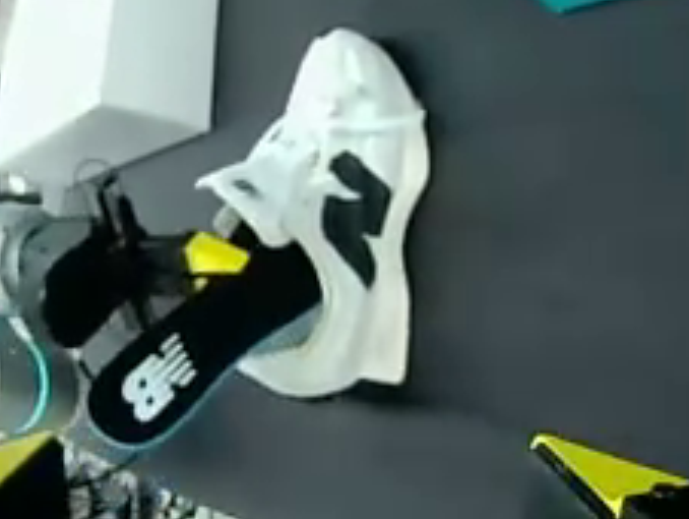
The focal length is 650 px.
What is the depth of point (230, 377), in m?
0.625
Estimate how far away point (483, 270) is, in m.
0.439
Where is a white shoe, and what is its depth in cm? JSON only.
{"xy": [333, 184], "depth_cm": 45.4}
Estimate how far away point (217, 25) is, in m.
0.728
